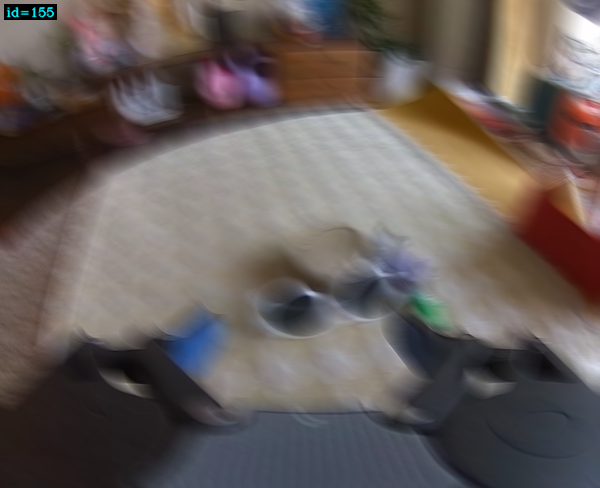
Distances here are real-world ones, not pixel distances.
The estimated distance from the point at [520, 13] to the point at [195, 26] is 172.0 cm.
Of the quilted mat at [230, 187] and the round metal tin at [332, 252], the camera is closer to the round metal tin.
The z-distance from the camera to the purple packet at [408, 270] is 29.0 cm.
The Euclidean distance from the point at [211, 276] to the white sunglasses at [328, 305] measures 11.7 cm.
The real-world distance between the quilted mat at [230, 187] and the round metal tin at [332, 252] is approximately 19.3 cm.
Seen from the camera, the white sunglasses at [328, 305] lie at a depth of 28.3 cm.
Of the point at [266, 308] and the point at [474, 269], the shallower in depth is the point at [266, 308].
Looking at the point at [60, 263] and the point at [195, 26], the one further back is the point at [195, 26].
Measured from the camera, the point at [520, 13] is 109.3 cm away.
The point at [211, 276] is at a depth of 31.6 cm.
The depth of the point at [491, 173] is 46.0 cm.
